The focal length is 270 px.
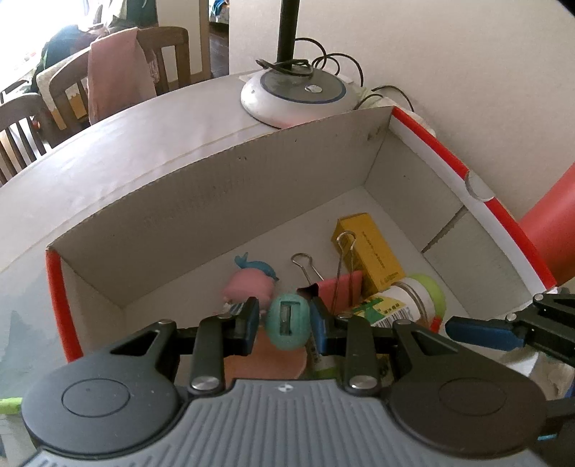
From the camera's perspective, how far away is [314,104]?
30.9 centimetres

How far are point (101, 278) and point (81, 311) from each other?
0.133 ft

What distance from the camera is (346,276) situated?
0.624 ft

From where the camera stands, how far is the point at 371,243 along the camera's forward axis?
0.21 metres

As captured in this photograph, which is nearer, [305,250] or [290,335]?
[290,335]

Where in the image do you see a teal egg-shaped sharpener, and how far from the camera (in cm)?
(290, 326), 12.8 cm

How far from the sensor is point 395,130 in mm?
203

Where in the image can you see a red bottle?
(554, 230)

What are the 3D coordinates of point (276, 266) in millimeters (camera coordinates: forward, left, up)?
(223, 7, -22)

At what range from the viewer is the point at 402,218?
0.804ft

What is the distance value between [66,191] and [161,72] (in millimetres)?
625

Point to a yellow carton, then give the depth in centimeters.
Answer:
(371, 248), 20.3 centimeters

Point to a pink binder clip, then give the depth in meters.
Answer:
(342, 288), 0.185 meters

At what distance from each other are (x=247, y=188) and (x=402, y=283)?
12.2 centimetres

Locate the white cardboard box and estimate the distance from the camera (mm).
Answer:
(252, 187), 180 mm

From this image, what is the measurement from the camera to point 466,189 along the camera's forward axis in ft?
0.55

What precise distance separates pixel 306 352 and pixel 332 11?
60.5cm

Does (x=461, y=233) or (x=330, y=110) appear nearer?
(x=461, y=233)

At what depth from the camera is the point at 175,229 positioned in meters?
0.16

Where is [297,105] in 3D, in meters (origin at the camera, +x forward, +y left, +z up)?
(0.307, -0.015, 0.167)

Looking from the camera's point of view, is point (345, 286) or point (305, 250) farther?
point (305, 250)

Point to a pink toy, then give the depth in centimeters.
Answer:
(252, 284), 18.2 centimeters

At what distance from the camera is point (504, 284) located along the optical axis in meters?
0.16
